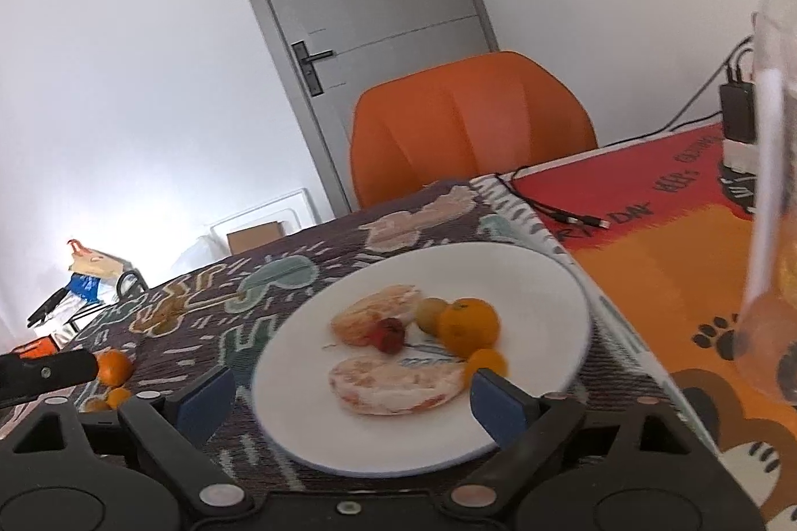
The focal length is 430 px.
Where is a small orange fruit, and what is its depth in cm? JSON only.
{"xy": [469, 324], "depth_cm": 24.4}
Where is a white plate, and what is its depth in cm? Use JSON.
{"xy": [539, 303], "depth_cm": 24.4}
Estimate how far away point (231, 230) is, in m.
1.84
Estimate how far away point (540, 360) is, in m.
0.21
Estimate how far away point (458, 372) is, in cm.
23.0
